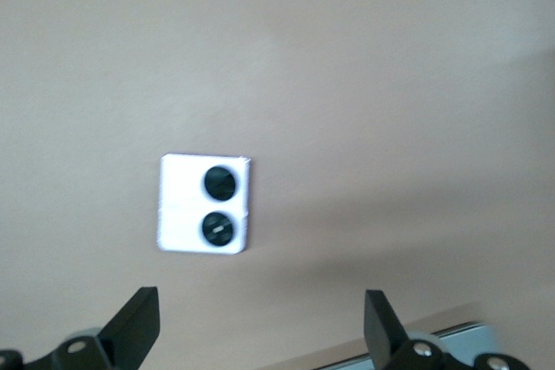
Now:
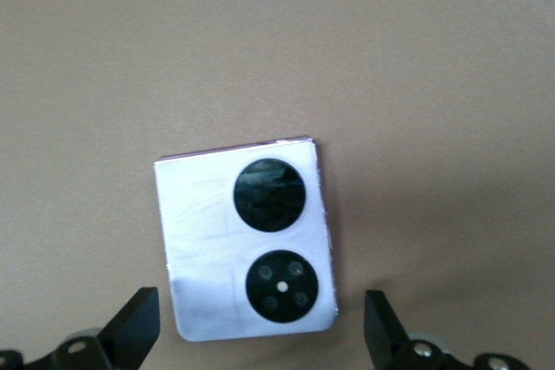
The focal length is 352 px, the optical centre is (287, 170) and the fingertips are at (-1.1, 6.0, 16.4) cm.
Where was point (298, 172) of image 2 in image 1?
[235, 176]
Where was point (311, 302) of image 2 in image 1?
[230, 239]
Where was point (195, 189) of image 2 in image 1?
[183, 173]
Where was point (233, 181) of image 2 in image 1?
[204, 173]
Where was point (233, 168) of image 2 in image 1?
[205, 166]
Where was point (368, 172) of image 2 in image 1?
[275, 180]
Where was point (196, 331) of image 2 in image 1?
[168, 245]
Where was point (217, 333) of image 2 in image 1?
[179, 247]
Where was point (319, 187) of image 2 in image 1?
[244, 185]
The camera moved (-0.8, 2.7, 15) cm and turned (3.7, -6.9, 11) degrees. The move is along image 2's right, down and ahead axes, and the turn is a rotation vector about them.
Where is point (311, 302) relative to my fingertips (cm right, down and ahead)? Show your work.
Match in image 1: (230, 239)
Lens distortion: small
Without the rotation = (230, 239) rotated by (-3.7, 6.9, -11) degrees = (288, 268)
Disparity in y = 268 - 302 = -34 px
Pixels from centre = 268 - 170 = 98 px
Depth = (focal length × move down - pixels from centre × move ahead) / disparity = (352 × 2.7 - 98 × 15) / (-34) = (950.4 - 1470) / (-34) = -519.6 / (-34) = 15.3 cm
Right of the camera = (x - centre x) × depth / focal length = (311 - 287) × 15.3 / 352 = 1.0 cm
Down from the camera = (y - centre y) × depth / focal length = (302 - 170) × 15.3 / 352 = 5.7 cm
Offset = (right, down, depth) - fingertips = (1.0, 5.7, 15.3) - (-1.1, 6.0, 16.4) = (2.1, -0.3, -1.1) cm
If I closed now, would that point be between the fingertips? maybe
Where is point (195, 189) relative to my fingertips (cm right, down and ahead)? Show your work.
Match in image 1: (183, 173)
Lens distortion: small
Without the rotation = (183, 173) rotated by (-3.7, 6.9, -11) degrees = (232, 211)
Disparity in x = 232 - 195 = 37 px
Pixels from centre = 232 - 287 = -55 px
Depth = (focal length × move right - pixels from centre × move ahead) / disparity = (352 × (-0.8) - (-55) × 15) / 37 = (-281.6 - (-825)) / 37 = 543.4 / 37 = 14.7 cm
Right of the camera = (x - centre x) × depth / focal length = (195 - 287) × 14.7 / 352 = -3.8 cm
Down from the camera = (y - centre y) × depth / focal length = (189 - 170) × 14.7 / 352 = 0.8 cm
Offset = (right, down, depth) - fingertips = (-3.8, 0.8, 14.7) - (-1.1, 6.0, 16.4) = (-2.7, -5.2, -1.7) cm
If I closed now, would that point be between the fingertips? no
